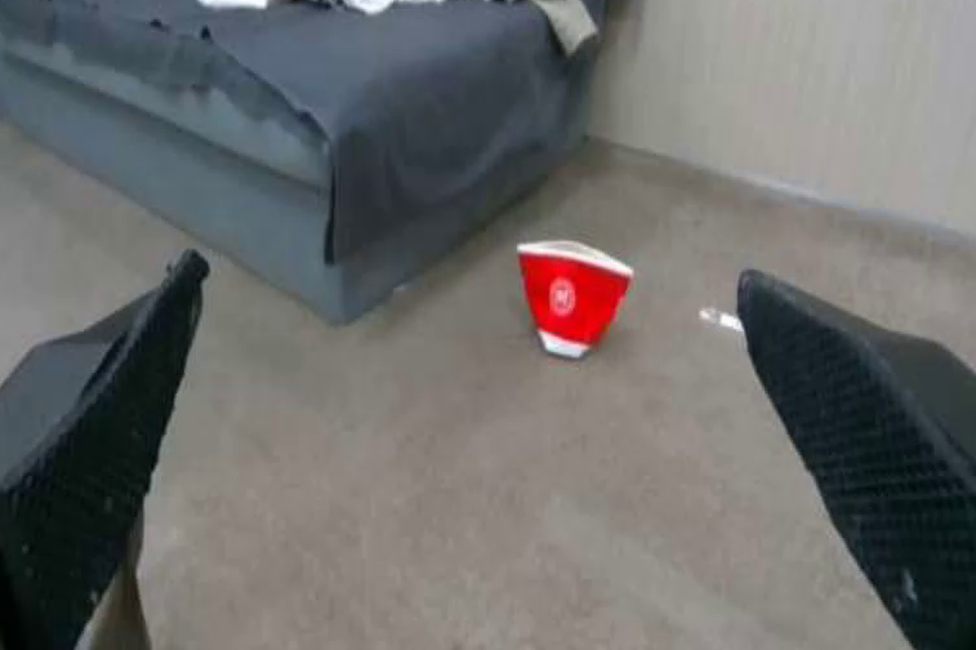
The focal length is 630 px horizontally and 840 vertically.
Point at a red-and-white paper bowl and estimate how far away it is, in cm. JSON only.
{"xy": [576, 285], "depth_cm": 82.8}
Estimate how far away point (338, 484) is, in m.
0.714
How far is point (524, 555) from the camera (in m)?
0.633
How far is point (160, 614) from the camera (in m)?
0.606
